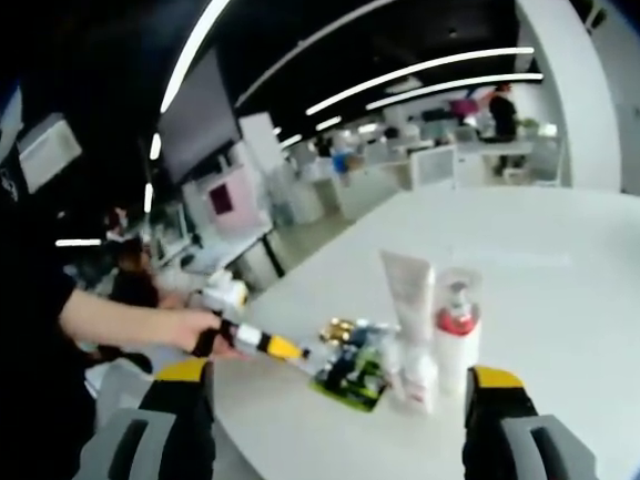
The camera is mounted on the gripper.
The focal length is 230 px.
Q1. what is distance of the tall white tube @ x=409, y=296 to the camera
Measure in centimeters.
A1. 20.6 cm

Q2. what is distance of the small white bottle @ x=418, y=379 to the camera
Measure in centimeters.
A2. 17.5 cm

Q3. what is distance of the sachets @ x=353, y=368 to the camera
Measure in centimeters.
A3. 31.0 cm

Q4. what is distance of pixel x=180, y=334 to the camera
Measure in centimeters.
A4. 29.9 cm

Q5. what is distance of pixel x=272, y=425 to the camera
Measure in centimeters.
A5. 25.4 cm

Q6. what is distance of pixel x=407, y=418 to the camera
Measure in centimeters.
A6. 20.5 cm

